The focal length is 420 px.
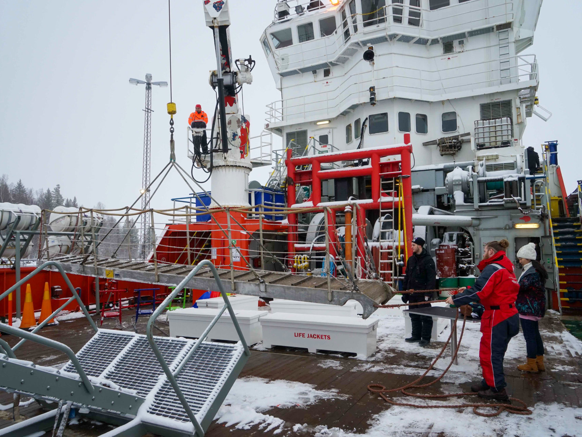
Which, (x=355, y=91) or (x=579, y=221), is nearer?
(x=579, y=221)

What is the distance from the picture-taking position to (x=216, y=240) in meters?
11.3

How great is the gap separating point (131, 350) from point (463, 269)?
9592 millimetres

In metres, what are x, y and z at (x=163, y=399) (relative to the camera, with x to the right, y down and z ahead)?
(-1.22, 1.73, 3.99)

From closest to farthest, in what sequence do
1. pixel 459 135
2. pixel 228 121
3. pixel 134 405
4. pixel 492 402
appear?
1. pixel 134 405
2. pixel 492 402
3. pixel 228 121
4. pixel 459 135

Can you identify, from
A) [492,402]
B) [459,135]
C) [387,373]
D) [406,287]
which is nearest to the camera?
[492,402]

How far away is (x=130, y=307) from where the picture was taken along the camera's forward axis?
12.0 meters

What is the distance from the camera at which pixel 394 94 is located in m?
15.0

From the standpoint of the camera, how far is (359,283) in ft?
19.0

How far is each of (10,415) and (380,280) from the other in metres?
4.73

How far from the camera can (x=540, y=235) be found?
1091 cm

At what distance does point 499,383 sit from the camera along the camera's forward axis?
4611 millimetres

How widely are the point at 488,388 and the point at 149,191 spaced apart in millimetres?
7075

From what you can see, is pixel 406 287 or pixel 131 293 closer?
pixel 406 287

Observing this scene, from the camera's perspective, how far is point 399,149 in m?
11.0

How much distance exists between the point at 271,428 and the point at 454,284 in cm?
747

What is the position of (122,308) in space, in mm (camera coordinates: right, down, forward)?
(-4777, 2543, 11832)

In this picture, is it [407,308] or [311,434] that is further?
[407,308]

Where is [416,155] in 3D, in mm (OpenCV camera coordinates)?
(4578, -2285, 15443)

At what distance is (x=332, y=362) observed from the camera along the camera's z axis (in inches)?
247

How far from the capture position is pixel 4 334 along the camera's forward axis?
28.0 feet

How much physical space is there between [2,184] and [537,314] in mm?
72661

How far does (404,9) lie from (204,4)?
28.1ft
